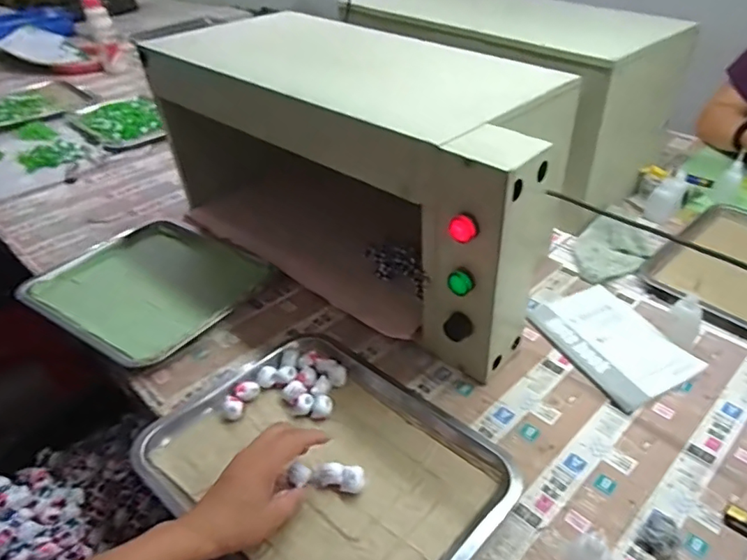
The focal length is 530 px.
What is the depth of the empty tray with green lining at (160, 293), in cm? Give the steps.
Edge pixels: (19, 298), (271, 269)
Real size ~ 38.3 cm
Size in pixels = sqrt((271 - 19)**2 + (298 - 269)**2) = 254 px
Distance = focal length * real size / size in pixels = 530 * 38.3 / 254 = 79.9 cm
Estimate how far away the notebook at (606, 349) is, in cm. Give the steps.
Edge pixels: (532, 300), (660, 396)
Real size ~ 21.4 cm
Size in pixels = sqrt((660 - 532)**2 + (396 - 300)**2) = 160 px
Distance = focal length * real size / size in pixels = 530 * 21.4 / 160 = 70.9 cm
